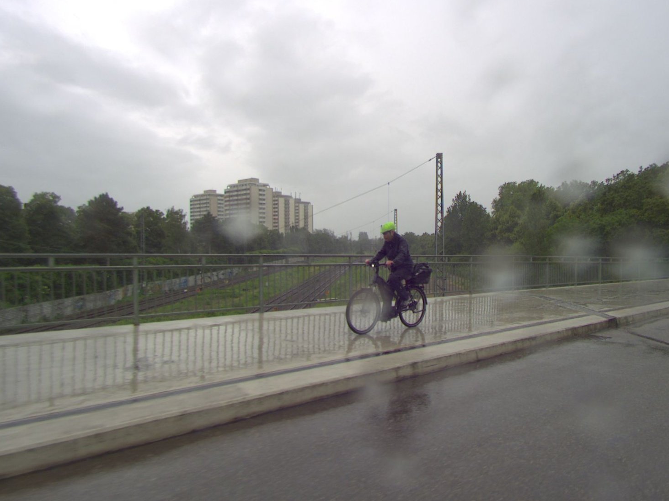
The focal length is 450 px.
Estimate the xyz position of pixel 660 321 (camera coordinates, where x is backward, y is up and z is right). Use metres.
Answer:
(-9.71, -1.53, 7.27)

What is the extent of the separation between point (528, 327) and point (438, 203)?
70.2 ft

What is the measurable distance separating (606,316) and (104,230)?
3253 inches

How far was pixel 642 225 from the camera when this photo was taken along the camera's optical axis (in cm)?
4391

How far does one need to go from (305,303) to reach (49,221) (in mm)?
81792

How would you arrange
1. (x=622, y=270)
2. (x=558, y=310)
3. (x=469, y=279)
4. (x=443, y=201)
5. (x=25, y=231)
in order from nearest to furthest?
(x=558, y=310) < (x=469, y=279) < (x=622, y=270) < (x=443, y=201) < (x=25, y=231)

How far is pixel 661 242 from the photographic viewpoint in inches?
1633

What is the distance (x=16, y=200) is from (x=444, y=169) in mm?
70340

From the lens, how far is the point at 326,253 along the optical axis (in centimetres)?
1046

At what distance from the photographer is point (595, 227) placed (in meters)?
46.6

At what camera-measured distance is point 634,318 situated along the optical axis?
32.7 feet

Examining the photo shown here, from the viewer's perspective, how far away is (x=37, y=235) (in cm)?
7605

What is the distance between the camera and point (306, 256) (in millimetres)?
10197

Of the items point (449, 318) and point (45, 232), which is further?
point (45, 232)

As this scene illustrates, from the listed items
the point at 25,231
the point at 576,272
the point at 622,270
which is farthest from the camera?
the point at 25,231

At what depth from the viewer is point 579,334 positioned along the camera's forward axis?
8.22m

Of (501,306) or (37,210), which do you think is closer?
(501,306)

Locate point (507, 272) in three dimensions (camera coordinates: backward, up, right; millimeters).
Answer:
(-15074, -722, 5881)

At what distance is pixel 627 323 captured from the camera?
9530 mm

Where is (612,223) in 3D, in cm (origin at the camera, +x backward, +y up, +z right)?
(-4392, 265, 2792)

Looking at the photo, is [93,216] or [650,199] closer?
[650,199]

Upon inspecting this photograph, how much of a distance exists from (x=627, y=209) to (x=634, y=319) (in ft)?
139

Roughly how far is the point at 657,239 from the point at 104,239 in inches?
3006
